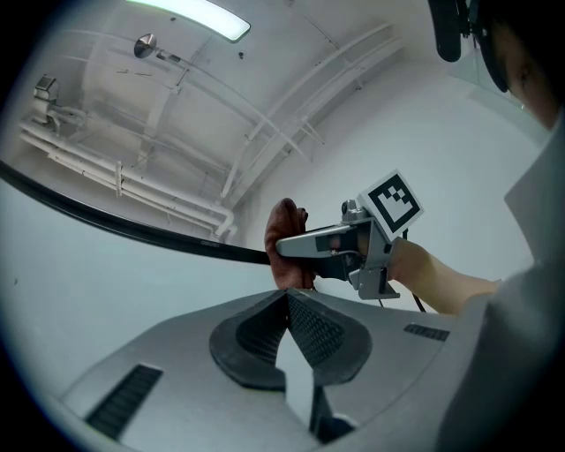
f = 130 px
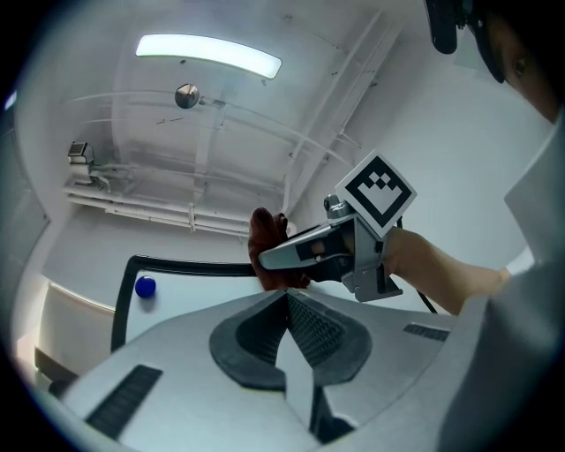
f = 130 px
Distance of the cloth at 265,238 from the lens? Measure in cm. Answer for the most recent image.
16.7
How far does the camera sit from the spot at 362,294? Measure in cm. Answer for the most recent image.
14.3
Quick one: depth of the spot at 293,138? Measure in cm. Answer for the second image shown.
173.4
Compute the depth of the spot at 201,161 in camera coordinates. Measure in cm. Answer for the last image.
158.2
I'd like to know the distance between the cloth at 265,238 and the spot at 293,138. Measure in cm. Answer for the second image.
202.5
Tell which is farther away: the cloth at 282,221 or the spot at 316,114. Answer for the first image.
spot at 316,114
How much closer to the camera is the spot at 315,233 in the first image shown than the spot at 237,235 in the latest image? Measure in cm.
161.1
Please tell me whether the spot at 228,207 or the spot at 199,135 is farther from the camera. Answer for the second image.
spot at 228,207
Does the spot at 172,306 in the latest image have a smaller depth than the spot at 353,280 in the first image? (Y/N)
N
